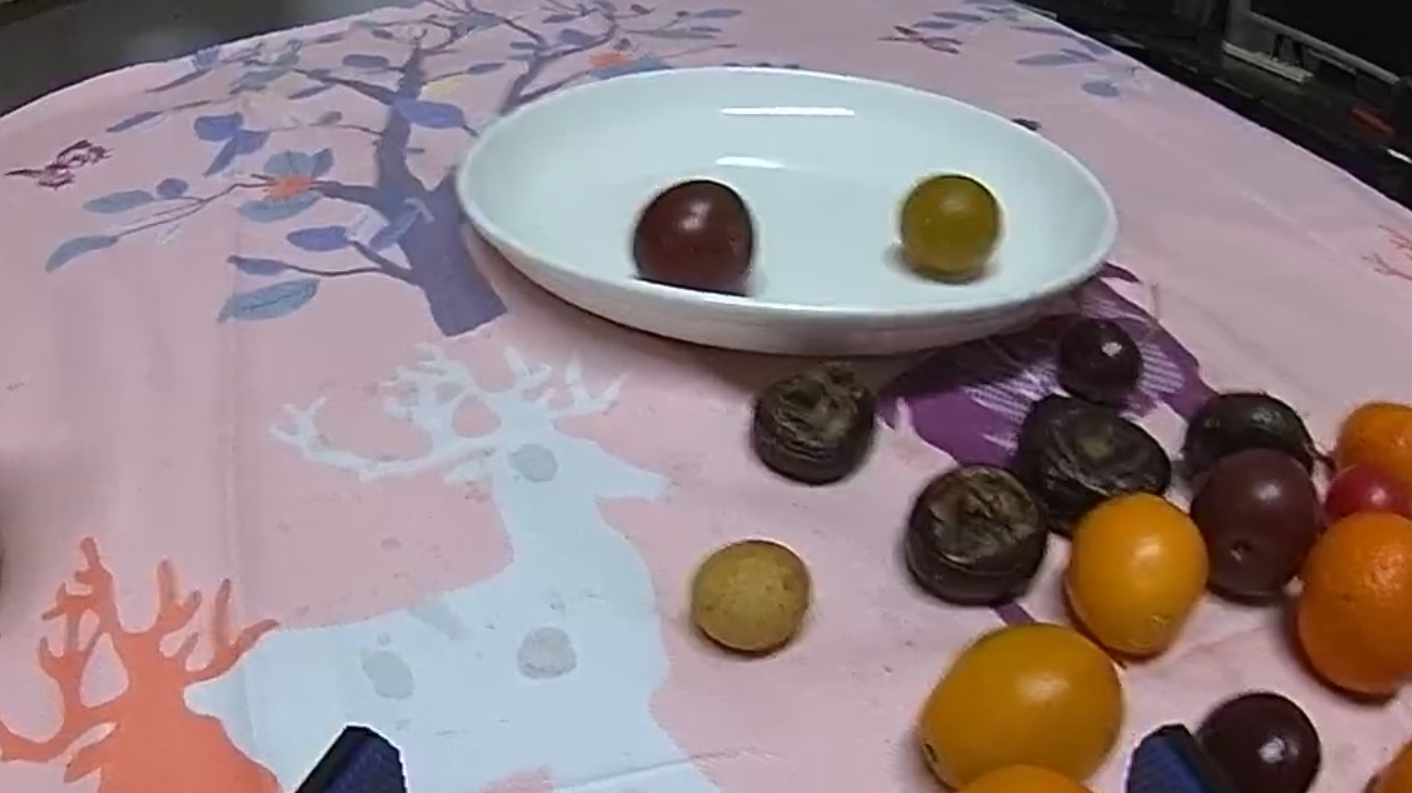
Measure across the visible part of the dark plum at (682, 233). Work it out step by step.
Real size ≈ 3.9 cm
Edges: (635, 228), (754, 242)
Apparent size = √((754 − 635)² + (242 − 228)²) = 120 px
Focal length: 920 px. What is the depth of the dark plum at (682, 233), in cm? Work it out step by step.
Distance = focal length × real size ÷ apparent size = 920 × 3.9 ÷ 120 = 29.9 cm
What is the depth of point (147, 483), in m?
0.224
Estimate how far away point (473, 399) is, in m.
0.266
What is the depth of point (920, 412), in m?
0.277
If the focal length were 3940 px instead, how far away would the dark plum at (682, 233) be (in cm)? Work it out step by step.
Distance = focal length × real size ÷ apparent size = 3940 × 3.9 ÷ 120 = 128.1 cm
